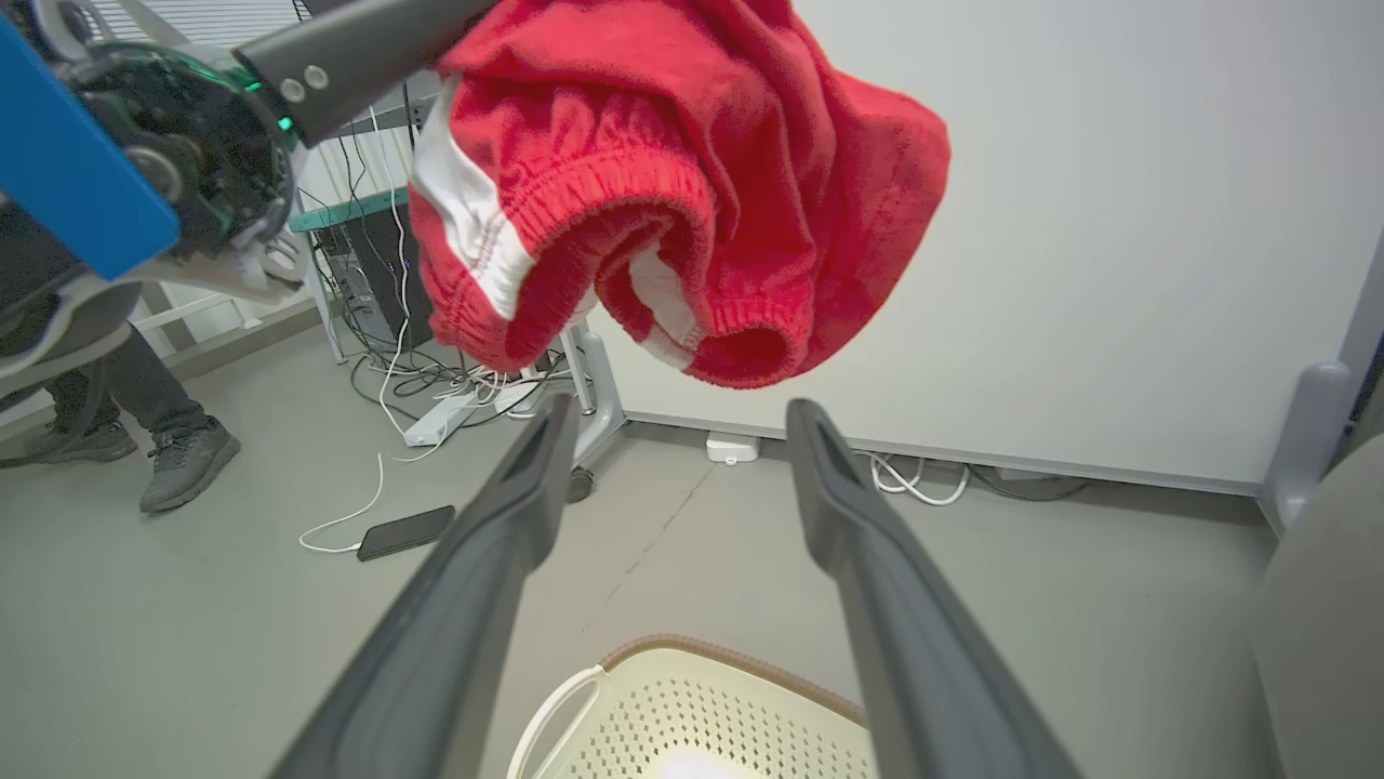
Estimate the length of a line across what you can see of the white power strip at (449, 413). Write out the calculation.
Real span ≈ 21.4 cm
Endpoints: (411, 446), (474, 393)
Span in the image = √((474 − 411)² + (446 − 393)²) = 82 px
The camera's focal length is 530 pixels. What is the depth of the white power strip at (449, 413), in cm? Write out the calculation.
Depth = focal length × real span / span in the image = 530 × 21.4 / 82 = 138.3 cm
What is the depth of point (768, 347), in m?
0.16
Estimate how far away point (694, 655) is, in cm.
46.6
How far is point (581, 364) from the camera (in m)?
1.28
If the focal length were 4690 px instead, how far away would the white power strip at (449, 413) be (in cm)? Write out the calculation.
Depth = focal length × real span / span in the image = 4690 × 21.4 / 82 = 1224.0 cm
